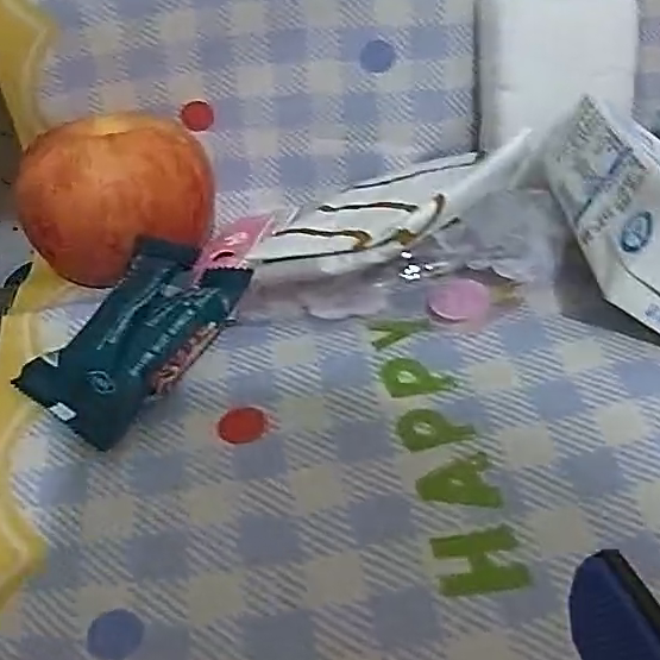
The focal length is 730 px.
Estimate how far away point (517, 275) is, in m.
0.256
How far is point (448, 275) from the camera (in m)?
0.265
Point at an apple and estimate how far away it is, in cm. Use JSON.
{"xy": [95, 184], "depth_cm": 26.1}
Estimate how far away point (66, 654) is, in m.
0.170
